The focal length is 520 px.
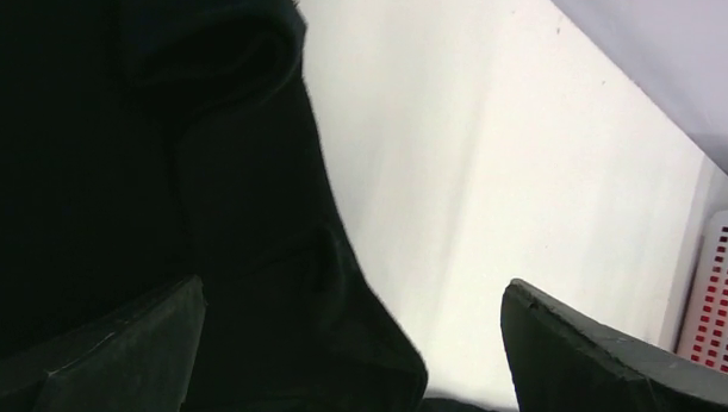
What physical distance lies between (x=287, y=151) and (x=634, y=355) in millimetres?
109

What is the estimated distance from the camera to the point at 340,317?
184 mm

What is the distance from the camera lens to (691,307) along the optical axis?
0.55m

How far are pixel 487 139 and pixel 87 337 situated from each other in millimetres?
198

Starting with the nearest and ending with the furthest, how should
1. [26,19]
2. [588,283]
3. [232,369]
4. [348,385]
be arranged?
[26,19]
[232,369]
[348,385]
[588,283]

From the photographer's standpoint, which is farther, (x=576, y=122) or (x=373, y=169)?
(x=576, y=122)

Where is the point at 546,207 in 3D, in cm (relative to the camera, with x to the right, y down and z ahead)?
(10.4, 0.1, 29.9)

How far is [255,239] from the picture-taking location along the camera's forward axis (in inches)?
6.24

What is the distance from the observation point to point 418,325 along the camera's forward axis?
233 mm

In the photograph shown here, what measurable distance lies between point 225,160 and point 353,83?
60 millimetres

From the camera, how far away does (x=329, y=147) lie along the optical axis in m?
0.18

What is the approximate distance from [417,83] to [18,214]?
14.6 centimetres

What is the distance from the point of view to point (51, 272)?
0.12 m

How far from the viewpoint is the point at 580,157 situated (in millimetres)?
320

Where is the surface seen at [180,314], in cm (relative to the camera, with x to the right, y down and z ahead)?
(-4.6, 2.7, 12.6)

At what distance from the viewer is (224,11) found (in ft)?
0.41

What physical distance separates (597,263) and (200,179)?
0.31m

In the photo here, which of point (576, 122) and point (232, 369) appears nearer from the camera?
point (232, 369)

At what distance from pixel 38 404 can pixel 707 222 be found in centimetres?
63.5

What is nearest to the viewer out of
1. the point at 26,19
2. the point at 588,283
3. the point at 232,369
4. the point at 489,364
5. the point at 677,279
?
the point at 26,19

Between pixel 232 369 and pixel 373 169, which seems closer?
pixel 232 369

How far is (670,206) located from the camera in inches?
17.99

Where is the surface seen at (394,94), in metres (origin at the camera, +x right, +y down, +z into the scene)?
(0.012, -0.043, 0.200)
